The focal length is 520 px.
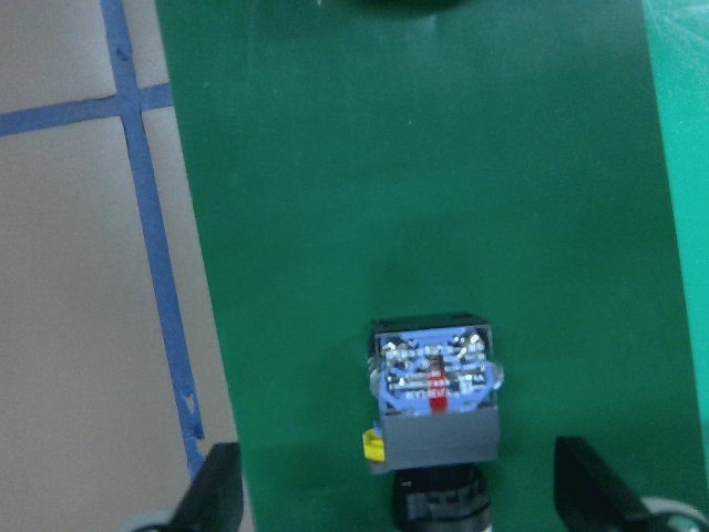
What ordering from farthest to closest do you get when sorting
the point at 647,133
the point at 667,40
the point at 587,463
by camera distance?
the point at 667,40 → the point at 647,133 → the point at 587,463

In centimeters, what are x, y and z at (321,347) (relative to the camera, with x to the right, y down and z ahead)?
(-1.1, 2.6, 16.7)

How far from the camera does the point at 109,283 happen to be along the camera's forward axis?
24.0cm

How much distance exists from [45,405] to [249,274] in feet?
0.496

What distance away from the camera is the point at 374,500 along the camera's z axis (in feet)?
0.557

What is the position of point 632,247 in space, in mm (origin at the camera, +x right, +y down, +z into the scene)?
(87, -6, 163)

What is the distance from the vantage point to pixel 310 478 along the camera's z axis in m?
0.170

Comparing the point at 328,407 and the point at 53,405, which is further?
the point at 53,405

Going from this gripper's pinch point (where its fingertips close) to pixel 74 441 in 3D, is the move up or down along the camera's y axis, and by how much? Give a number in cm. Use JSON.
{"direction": "down", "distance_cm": 2.6}

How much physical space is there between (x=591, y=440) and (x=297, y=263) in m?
0.111

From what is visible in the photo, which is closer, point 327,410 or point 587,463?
point 587,463

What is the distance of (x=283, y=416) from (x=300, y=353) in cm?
2.2

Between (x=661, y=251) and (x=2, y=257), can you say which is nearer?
(x=661, y=251)

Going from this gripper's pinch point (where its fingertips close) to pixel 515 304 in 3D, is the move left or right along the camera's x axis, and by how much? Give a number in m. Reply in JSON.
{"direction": "right", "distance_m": 0.039}

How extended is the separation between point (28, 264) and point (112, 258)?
41 mm

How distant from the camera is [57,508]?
0.809ft

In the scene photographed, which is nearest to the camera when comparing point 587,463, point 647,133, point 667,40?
point 587,463

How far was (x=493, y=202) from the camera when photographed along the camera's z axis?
16.4 centimetres

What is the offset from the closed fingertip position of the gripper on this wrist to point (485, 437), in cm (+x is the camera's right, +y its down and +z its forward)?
(2.7, -0.6, -0.4)

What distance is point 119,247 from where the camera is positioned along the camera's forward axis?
239mm

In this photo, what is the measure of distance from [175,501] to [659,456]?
0.207 meters

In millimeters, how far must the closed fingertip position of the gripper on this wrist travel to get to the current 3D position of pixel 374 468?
12

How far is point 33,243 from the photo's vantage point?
240mm

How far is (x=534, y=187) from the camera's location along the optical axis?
16.3 cm

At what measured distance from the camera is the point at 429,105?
0.163m

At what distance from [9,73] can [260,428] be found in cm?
20.2

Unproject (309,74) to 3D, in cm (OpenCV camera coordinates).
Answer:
(-1.5, -6.1, 16.4)
